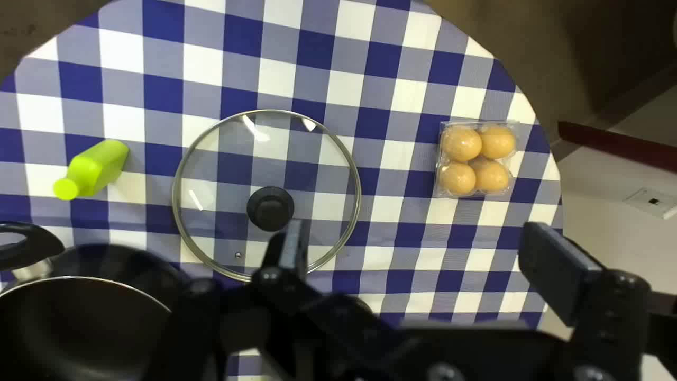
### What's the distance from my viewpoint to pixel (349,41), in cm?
About 46.8 cm.

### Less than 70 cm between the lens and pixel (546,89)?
No.

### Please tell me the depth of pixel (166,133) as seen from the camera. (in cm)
About 47.4 cm.

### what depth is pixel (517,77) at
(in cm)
Around 129.5 cm.

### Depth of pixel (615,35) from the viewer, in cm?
129.4 cm.

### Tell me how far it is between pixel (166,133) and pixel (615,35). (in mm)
Best guess: 1470 mm.

